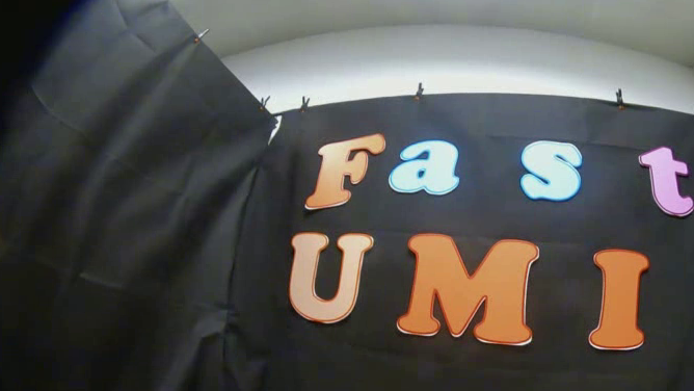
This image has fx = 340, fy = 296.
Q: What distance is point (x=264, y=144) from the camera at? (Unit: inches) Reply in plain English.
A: Its depth is about 67.1 inches.
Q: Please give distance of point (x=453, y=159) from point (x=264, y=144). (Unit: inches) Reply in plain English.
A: Straight line: 38.9 inches.
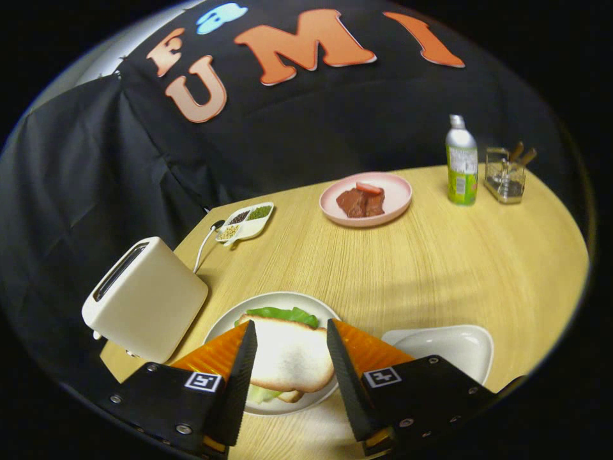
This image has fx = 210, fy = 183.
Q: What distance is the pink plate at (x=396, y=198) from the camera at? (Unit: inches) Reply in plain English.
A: Its depth is about 16.4 inches.
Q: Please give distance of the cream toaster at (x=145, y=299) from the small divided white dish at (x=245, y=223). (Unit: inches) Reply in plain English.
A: Straight line: 13.6 inches.
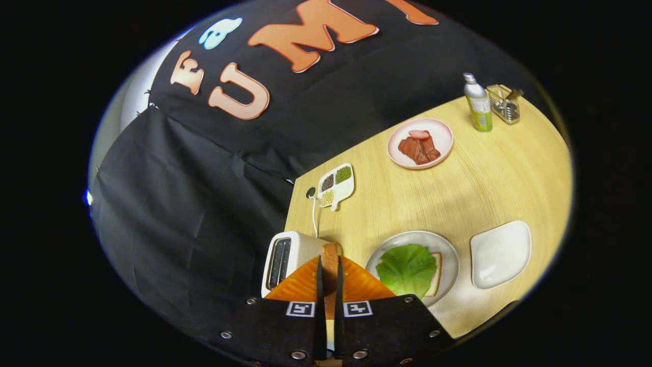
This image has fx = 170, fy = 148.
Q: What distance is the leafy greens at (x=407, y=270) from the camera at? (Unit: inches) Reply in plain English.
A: Its depth is about 9.8 inches.
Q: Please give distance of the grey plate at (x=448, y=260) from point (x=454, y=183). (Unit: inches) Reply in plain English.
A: Straight line: 7.6 inches.
